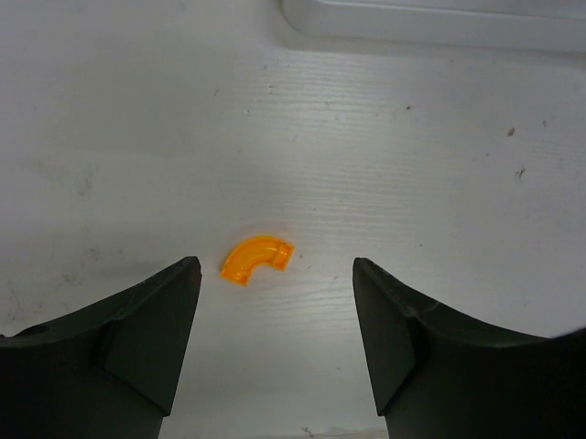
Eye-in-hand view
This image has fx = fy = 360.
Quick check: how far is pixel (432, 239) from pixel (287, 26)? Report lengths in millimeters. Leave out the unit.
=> 149
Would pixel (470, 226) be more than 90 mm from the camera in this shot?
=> yes
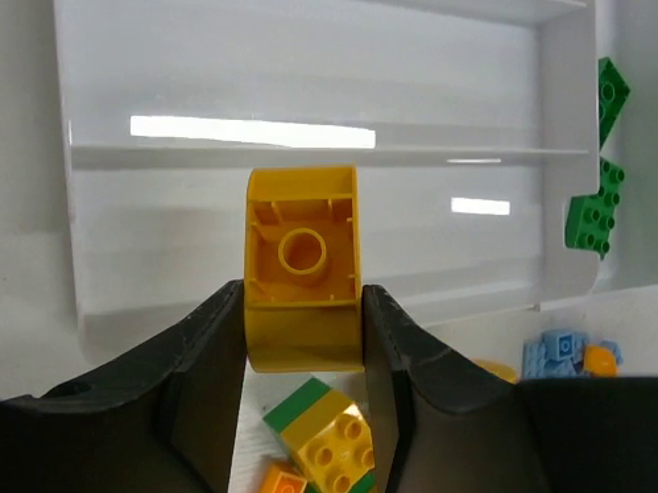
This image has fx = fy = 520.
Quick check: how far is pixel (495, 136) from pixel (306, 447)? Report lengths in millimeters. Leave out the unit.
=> 195
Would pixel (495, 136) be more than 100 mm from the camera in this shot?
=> yes
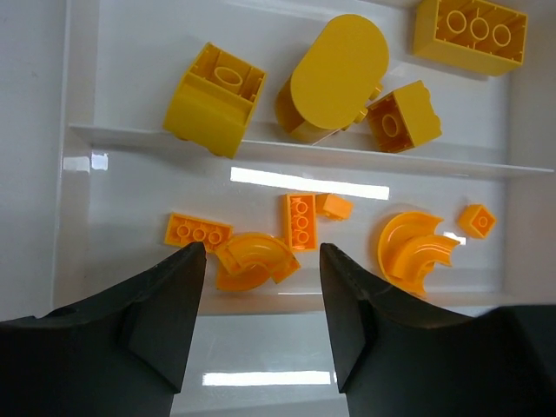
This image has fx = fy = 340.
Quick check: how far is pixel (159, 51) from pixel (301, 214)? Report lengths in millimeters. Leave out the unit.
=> 114
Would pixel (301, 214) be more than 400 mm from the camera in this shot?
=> no
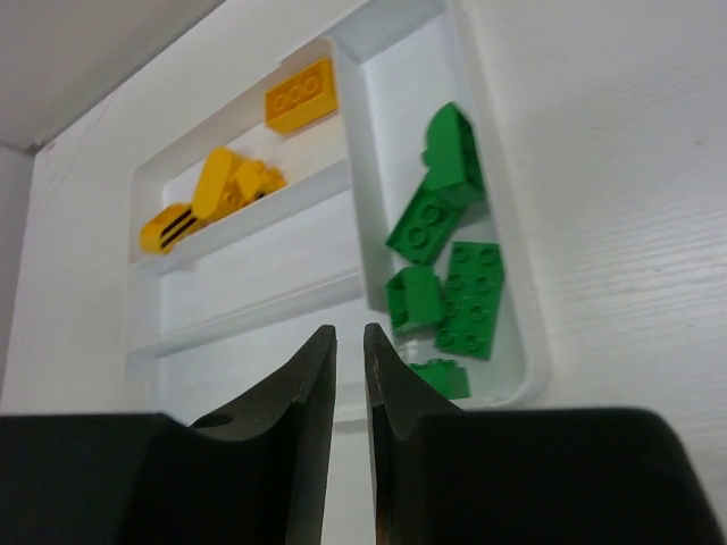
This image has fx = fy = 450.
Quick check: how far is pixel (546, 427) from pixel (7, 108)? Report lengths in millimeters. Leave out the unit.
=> 865
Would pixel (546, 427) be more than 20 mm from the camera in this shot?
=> yes
